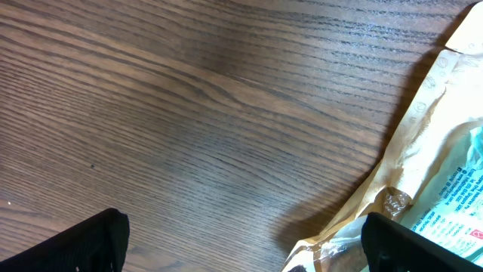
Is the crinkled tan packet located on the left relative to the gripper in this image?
No
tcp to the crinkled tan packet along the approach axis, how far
0.059 m
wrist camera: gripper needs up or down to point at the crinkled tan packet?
Up
